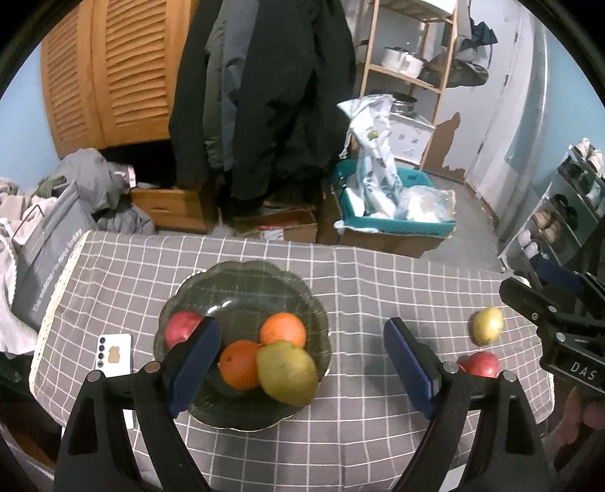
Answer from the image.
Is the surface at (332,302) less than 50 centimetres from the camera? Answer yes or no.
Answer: yes
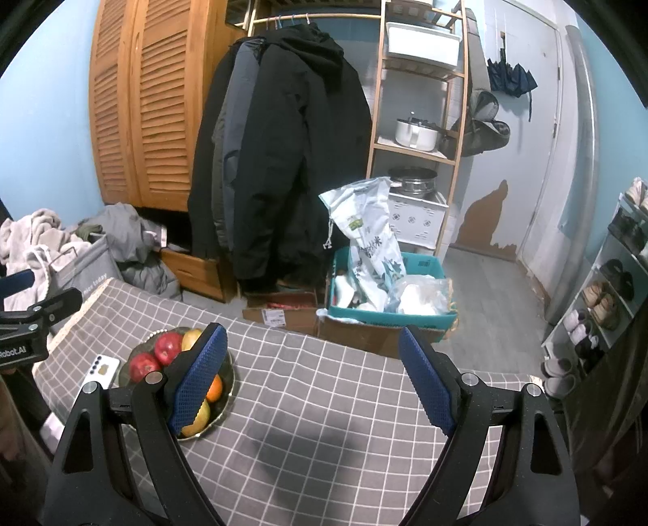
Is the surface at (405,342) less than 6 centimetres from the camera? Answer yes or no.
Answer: no
